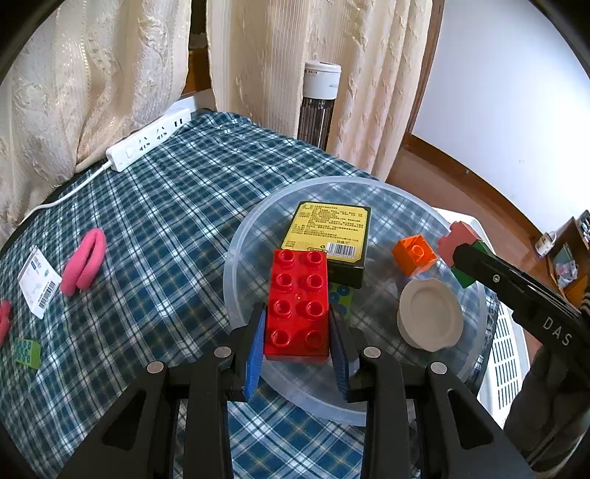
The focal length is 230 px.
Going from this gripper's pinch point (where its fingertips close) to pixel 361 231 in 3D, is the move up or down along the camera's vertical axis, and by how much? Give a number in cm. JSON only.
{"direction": "up", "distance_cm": 4.8}

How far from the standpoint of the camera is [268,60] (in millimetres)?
362

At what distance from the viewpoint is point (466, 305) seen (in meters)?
0.171

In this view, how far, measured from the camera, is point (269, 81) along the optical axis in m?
0.404

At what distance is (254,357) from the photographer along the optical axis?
83 mm

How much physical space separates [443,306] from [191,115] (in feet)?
1.900

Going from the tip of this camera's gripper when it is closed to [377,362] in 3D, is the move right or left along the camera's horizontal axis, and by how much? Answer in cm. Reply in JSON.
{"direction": "right", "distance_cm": 3.0}

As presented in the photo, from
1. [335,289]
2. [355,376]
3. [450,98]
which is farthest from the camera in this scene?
[450,98]

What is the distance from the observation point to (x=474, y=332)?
13.6 cm

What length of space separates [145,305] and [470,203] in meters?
2.340

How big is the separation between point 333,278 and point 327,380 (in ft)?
0.249

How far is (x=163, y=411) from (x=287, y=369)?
106 millimetres

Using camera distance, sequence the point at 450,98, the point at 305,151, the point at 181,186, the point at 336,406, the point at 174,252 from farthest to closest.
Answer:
the point at 450,98 > the point at 305,151 > the point at 181,186 > the point at 174,252 > the point at 336,406

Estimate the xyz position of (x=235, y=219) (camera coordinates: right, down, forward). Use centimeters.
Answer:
(-6.2, -3.1, 22.6)

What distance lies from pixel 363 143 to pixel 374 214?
3.400ft

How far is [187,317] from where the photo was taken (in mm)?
160

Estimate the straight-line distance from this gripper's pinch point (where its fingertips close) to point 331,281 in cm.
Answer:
4.9

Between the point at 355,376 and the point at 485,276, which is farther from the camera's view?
the point at 485,276

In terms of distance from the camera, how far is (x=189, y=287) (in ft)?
0.577

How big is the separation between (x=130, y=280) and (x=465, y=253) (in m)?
0.274

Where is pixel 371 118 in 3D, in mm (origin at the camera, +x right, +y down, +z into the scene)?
(385, -667, 965)

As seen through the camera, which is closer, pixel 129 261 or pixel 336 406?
pixel 336 406

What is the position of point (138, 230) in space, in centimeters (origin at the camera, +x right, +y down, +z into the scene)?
(-17.5, -2.1, 20.8)

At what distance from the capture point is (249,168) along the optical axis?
0.278 meters

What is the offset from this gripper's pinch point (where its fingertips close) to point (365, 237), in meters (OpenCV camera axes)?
(0.052, -0.044, 0.034)

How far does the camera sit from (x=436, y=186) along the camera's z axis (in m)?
1.692

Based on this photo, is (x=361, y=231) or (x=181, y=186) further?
(x=181, y=186)
